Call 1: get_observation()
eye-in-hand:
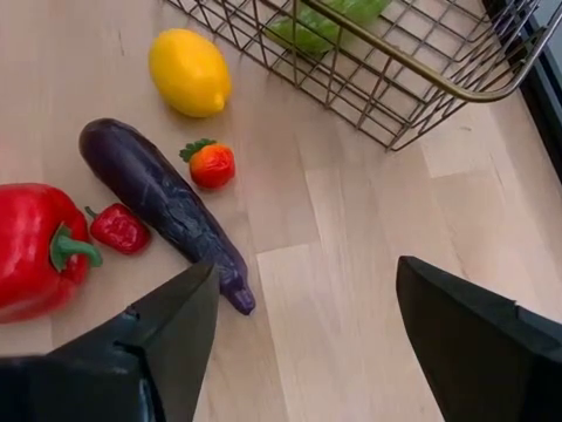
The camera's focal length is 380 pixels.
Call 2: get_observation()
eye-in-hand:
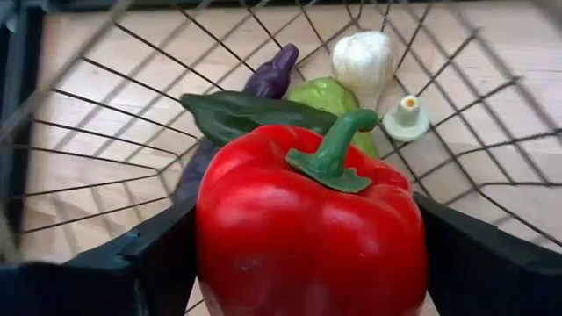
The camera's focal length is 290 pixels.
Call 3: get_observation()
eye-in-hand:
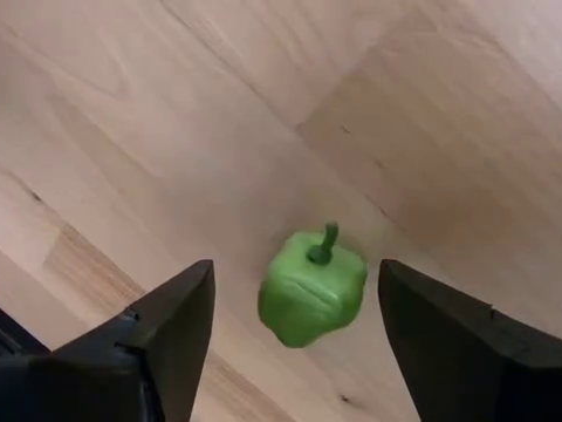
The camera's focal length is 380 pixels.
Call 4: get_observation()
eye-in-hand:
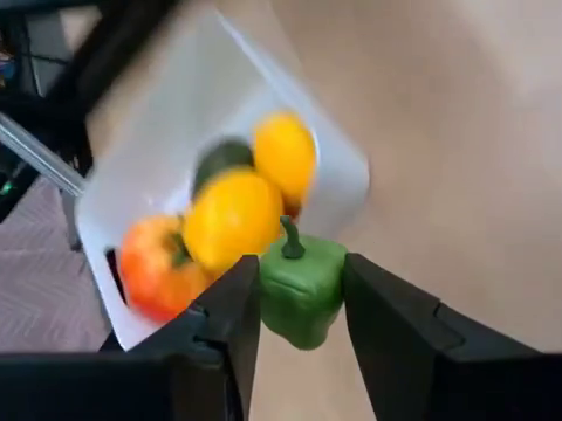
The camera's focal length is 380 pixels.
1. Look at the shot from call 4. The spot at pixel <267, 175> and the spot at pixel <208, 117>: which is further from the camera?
spot at pixel <208, 117>
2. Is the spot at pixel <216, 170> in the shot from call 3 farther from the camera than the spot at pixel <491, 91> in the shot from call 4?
No
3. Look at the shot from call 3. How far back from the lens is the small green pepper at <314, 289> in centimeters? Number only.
10.1
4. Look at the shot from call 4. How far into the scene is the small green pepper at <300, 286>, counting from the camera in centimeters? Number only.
10.4
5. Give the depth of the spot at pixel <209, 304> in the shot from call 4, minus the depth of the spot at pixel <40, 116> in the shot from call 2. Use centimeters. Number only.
-33.1
